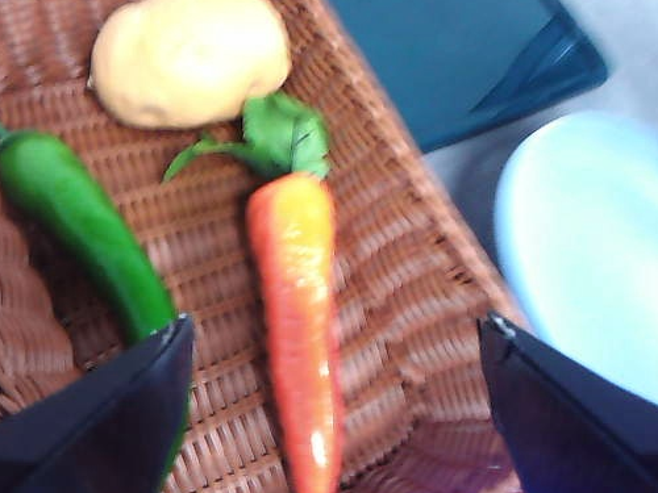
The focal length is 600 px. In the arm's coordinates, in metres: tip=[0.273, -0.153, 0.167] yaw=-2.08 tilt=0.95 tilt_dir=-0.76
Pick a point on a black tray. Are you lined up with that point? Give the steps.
Black tray: at (448, 28)
Going straight down, the gripper lands at: (222, 471)
Offset right in the image ≈ 0.136 m
Offset up in the image ≈ 0.305 m
Image right, in the arm's axes = (cos(yaw), sin(yaw)) = (cos(-2.08), sin(-2.08)) = (-0.487, -0.873)
Image up, in the arm's axes = (-sin(yaw), cos(yaw)) = (0.873, -0.487)
Move = offset right · image right + offset up · image up = 0.136 · (-0.487, -0.873) + 0.305 · (0.873, -0.487) = (0.200, -0.267) m
Goal = tip + move = (0.273, -0.153) + (0.200, -0.267) = (0.473, -0.420) m
Length of the move = √(0.200² + (-0.267)²) = 0.334 m
Lined up (within 0.02 m)? 0.334 ≥ 0.02, so no
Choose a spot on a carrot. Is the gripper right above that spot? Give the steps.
Carrot: at (295, 331)
Going straight down, the gripper lands at: (222, 471)
Offset right in the image ≈ 0.021 m
Offset up in the image ≈ 0.051 m
Image right, in the arm's axes = (cos(yaw), sin(yaw)) = (cos(-2.08), sin(-2.08)) = (-0.487, -0.873)
Image up, in the arm's axes = (-sin(yaw), cos(yaw)) = (0.873, -0.487)
Move = offset right · image right + offset up · image up = 0.021 · (-0.487, -0.873) + 0.051 · (0.873, -0.487) = (0.034, -0.043) m
Goal = tip + move = (0.273, -0.153) + (0.034, -0.043) = (0.307, -0.196) m
Length of the move = √(0.034² + (-0.043)²) = 0.055 m
Lined up (within 0.02 m)? 0.055 ≥ 0.02, so no
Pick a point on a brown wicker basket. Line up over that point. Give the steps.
Brown wicker basket: at (407, 253)
Going straight down, the gripper lands at: (222, 471)
Offset right in the image ≈ 0.072 m
Offset up in the image ≈ 0.092 m
Image right, in the arm's axes = (cos(yaw), sin(yaw)) = (cos(-2.08), sin(-2.08)) = (-0.487, -0.873)
Image up, in the arm's axes = (-sin(yaw), cos(yaw)) = (0.873, -0.487)
Move = offset right · image right + offset up · image up = 0.072 · (-0.487, -0.873) + 0.092 · (0.873, -0.487) = (0.045, -0.108) m
Goal = tip + move = (0.273, -0.153) + (0.045, -0.108) = (0.318, -0.261) m
Length of the move = √(0.045² + (-0.108)²) = 0.117 m
Lined up before the move (within 0.02 m)? 0.117 ≥ 0.02, so no
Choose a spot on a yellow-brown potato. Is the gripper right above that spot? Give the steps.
Yellow-brown potato: at (191, 54)
Going straight down, the gripper lands at: (222, 471)
Offset right in the image ≈ -0.039 m
Offset up in the image ≈ 0.158 m
Image right, in the arm's axes = (cos(yaw), sin(yaw)) = (cos(-2.08), sin(-2.08)) = (-0.487, -0.873)
Image up, in the arm's axes = (-sin(yaw), cos(yaw)) = (0.873, -0.487)
Move = offset right · image right + offset up · image up = -0.039 · (-0.487, -0.873) + 0.158 · (0.873, -0.487) = (0.157, -0.043) m
Goal = tip + move = (0.273, -0.153) + (0.157, -0.043) = (0.430, -0.196) m
Length of the move = √(0.157² + (-0.043)²) = 0.163 m
Lined up (within 0.02 m)? 0.163 ≥ 0.02, so no
